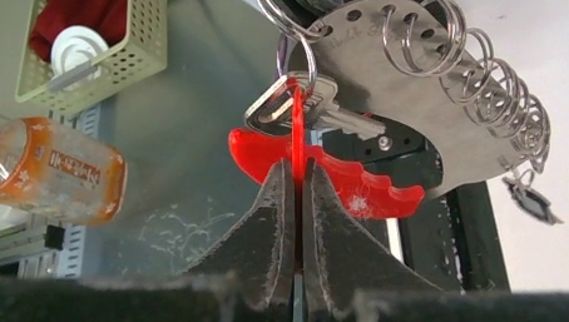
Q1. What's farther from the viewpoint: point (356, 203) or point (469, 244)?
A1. point (469, 244)

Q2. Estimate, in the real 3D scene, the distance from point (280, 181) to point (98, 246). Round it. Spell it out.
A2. sixty-two centimetres

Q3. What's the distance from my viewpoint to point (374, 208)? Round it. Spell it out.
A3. twenty-two centimetres

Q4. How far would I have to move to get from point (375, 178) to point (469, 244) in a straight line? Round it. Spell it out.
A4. twenty-nine centimetres

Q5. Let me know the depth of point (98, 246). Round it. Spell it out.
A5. sixty-nine centimetres

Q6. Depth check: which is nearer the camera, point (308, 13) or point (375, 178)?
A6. point (308, 13)

